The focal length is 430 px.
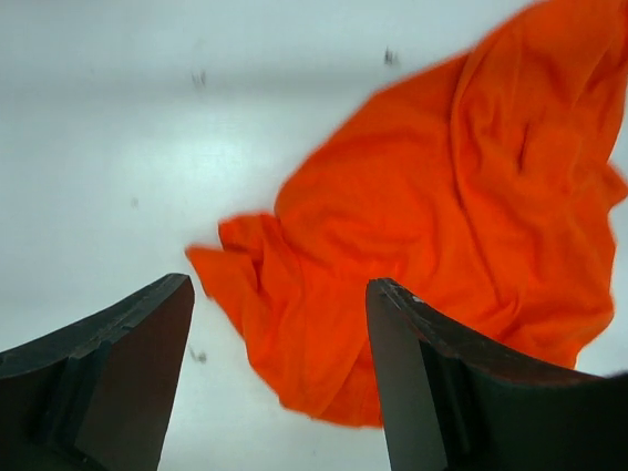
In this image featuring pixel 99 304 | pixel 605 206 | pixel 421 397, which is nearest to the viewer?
pixel 421 397

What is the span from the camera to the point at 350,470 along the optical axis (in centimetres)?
42.9

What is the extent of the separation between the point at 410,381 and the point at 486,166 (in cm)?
36.3

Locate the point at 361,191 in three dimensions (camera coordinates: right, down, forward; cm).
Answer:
(4.5, -4.3, 42.0)

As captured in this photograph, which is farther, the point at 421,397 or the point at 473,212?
the point at 473,212

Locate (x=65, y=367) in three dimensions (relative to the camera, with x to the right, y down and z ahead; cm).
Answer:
(-4.0, 2.2, 6.8)

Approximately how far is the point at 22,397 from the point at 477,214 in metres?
0.426

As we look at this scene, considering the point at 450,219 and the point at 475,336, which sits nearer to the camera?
the point at 475,336

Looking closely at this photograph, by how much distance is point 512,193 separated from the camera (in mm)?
414

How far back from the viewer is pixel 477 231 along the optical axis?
1.403 feet

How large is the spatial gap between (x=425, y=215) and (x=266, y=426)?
0.258m

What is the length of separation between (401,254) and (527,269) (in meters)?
0.137

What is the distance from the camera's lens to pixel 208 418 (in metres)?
0.411

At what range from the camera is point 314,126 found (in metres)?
0.438

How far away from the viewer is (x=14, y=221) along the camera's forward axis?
39.4cm

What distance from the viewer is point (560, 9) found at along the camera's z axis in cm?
45.4

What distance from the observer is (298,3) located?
441mm

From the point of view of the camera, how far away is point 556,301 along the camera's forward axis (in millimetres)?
450

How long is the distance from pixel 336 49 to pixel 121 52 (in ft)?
0.705

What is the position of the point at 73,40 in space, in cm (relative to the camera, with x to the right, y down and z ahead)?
(-23.5, -19.1, 40.8)

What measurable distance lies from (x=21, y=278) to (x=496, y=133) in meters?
0.478

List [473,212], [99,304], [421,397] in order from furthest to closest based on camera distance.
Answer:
[473,212], [99,304], [421,397]

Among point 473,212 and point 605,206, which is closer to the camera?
point 473,212
